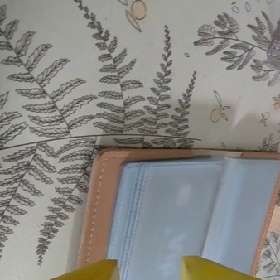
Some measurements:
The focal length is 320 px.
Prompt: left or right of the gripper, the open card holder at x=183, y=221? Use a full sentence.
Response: To grasp the open card holder at x=183, y=221, the jaws have to slide right.

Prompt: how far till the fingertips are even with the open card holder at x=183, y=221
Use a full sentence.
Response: The forward offset of the open card holder at x=183, y=221 from the gripper's fingertips along the approach axis is 6.5 cm.

